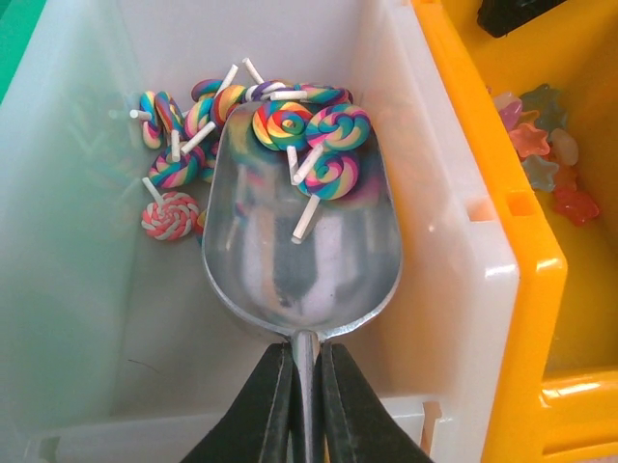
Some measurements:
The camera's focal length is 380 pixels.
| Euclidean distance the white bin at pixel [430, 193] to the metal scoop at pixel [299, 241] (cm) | 5.3 |
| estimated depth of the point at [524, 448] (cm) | 9.8 |
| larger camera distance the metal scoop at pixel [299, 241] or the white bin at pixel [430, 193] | metal scoop |
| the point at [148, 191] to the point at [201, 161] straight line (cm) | 3.0 |
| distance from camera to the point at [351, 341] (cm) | 15.0 |
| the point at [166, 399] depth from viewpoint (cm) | 13.4 |
